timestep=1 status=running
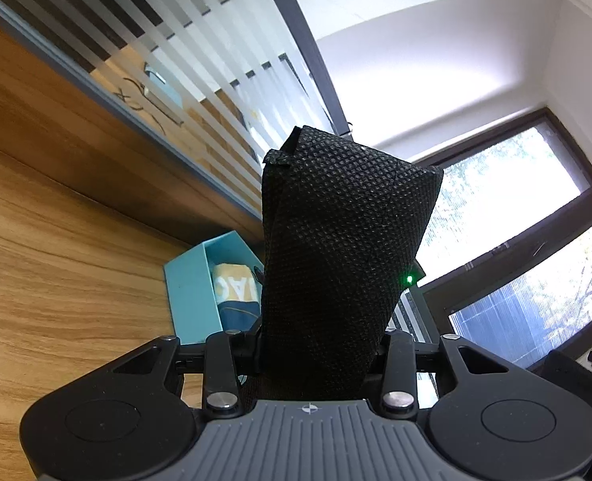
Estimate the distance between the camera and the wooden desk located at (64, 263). 24.9 cm
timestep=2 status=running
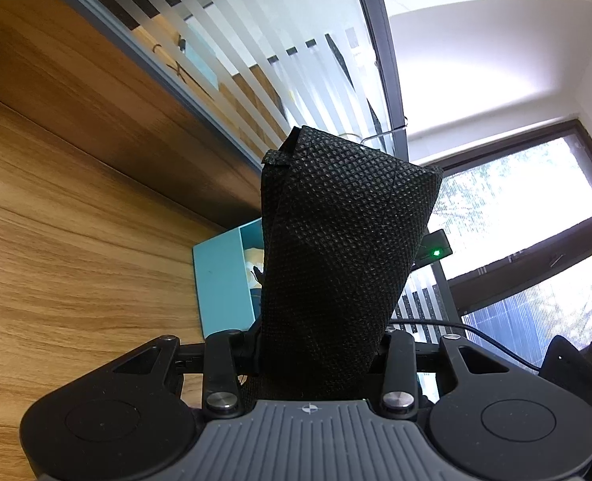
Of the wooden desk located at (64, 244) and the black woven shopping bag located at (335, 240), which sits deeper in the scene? the wooden desk
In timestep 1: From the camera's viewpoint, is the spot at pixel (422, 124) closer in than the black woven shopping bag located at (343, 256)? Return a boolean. false
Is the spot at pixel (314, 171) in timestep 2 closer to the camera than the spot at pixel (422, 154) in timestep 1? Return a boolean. true
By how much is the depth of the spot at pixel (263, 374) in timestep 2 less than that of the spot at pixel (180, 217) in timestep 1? 34.1 cm
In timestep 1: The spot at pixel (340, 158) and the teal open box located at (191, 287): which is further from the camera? the teal open box located at (191, 287)
